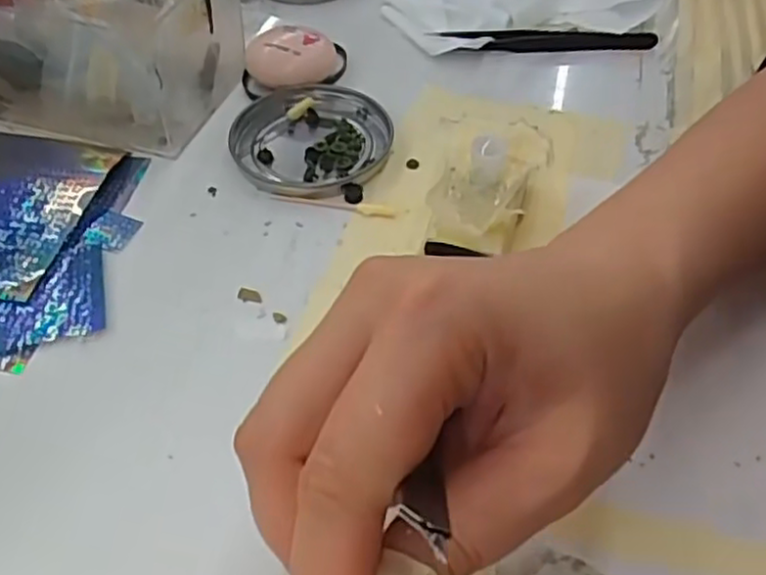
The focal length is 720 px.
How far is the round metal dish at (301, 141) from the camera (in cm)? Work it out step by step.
Edge pixels: (228, 141), (393, 141)
Real span ≈ 8.3 cm
Span in the image = 393 - 228 = 165 px
Depth = focal length × real span / span in the image = 720 × 8.3 / 165 = 36.2 cm
